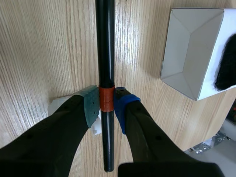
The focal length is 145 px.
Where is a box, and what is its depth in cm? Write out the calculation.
Position in the image: (195, 51)
Edge pixels: (190, 98), (205, 8)
Apparent span = sqrt((205 - 190)^2 + (98 - 8)^2) = 91 px
Physical span: about 11.3 cm
Depth = focal length * physical span / apparent span = 145 * 11.3 / 91 = 18.0 cm
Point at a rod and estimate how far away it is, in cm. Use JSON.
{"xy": [106, 55], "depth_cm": 9.2}
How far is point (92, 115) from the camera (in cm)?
10.4
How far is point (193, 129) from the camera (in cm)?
42.2
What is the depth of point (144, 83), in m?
0.248
